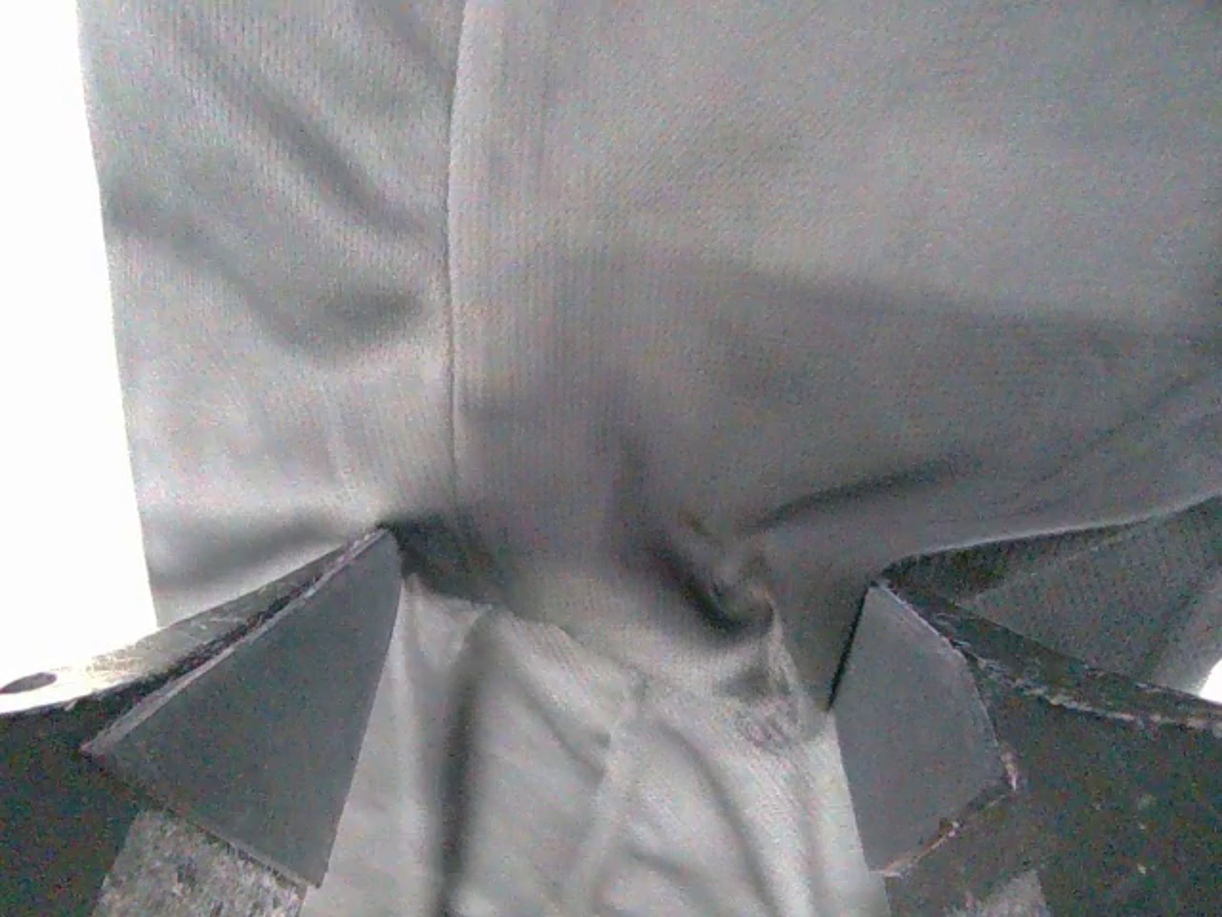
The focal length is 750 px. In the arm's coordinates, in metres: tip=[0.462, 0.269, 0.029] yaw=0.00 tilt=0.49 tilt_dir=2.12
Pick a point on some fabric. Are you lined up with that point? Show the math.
Fabric: pixel (821, 291)
Where the gripper would land: (599, 548)
Offset right in the picture ≈ 0.037 m
Offset up in the picture ≈ 0.053 m
Picture right, in the arm's axes = (cos(yaw), sin(yaw)) = (cos(0.00), sin(0.00)) = (1.000, 0.000)
Picture up, in the arm's axes = (-sin(yaw), cos(yaw)) = (0.000, 1.000)
Move = offset right × picture right + offset up × picture up = 0.037 × (1.000, 0.000) + 0.053 × (0.000, 1.000) = (0.037, 0.053) m
Target = tip + move = (0.462, 0.269) + (0.037, 0.053) = (0.499, 0.322) m
Distance to move = √(0.037² + 0.053²) = 0.065 m
Lined up (within 0.02 m)? 0.065 ≥ 0.02, so no
